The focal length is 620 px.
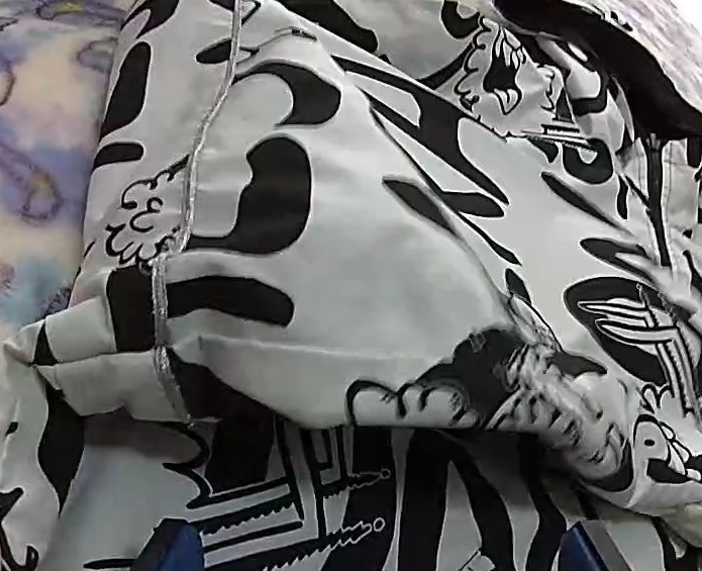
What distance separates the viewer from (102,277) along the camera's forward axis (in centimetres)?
14.8

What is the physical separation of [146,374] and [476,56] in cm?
28.9

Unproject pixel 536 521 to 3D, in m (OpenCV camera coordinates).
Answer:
(0.062, 0.078, 0.190)

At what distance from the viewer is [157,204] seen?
167mm

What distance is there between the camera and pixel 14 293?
0.169 meters

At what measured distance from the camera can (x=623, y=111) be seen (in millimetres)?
447

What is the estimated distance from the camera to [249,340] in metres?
0.138

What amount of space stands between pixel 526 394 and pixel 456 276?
3.7cm

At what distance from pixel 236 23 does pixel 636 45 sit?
40.2cm

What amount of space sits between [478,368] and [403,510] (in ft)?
0.170

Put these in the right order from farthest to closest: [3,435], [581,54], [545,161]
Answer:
[581,54] → [545,161] → [3,435]

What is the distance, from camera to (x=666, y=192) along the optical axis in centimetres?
43.4

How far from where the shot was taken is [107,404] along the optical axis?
14.1cm

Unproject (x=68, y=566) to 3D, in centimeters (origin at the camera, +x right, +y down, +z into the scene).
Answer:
(-6.3, 5.9, 11.7)

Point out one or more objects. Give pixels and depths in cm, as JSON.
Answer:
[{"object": "jacket", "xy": [378, 254], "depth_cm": 14.9}]

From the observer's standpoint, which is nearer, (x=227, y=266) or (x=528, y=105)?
(x=227, y=266)

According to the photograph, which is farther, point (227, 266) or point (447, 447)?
point (447, 447)

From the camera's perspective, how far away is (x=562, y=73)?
16.70 inches
